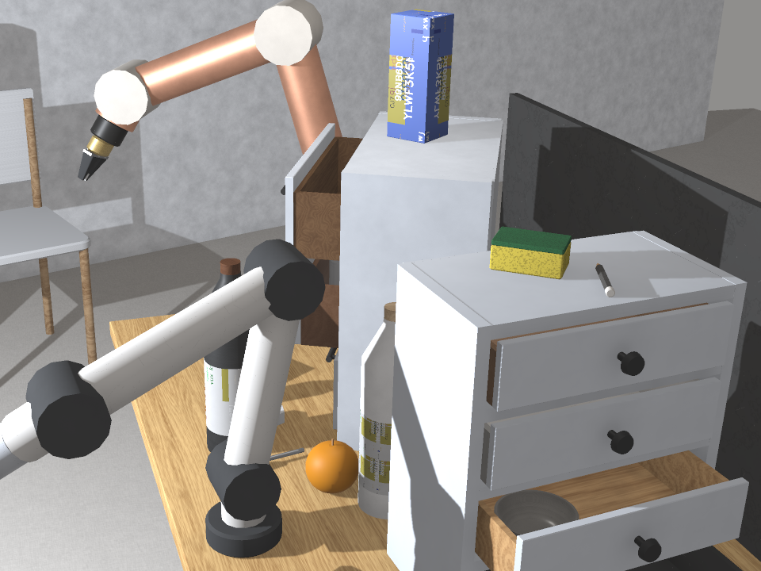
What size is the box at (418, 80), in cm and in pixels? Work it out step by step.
Actual span ≈ 20.1 cm
Opposite edges: (416, 141), (422, 10)
Span in the image = √((422 - 416)² + (141 - 10)²) = 131 px
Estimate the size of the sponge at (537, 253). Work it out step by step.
Actual span ≈ 9.2 cm
Opposite edges: (490, 247), (568, 257)
Span in the image = √((568 - 490)² + (257 - 247)²) = 79 px
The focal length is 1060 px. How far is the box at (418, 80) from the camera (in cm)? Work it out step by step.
Distance from the camera = focal length · actual span / span in the image = 1060 · 20.1 / 131 = 162.6 cm
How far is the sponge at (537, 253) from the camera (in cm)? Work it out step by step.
Distance from the camera = focal length · actual span / span in the image = 1060 · 9.2 / 79 = 123.4 cm
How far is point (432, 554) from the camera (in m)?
1.294
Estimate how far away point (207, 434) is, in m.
1.659
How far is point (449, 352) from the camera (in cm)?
117.9
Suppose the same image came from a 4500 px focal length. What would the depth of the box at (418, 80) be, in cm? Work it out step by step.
Distance from the camera = focal length · actual span / span in the image = 4500 · 20.1 / 131 = 690.5 cm
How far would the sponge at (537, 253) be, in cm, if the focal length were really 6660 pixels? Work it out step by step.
Distance from the camera = focal length · actual span / span in the image = 6660 · 9.2 / 79 = 775.6 cm
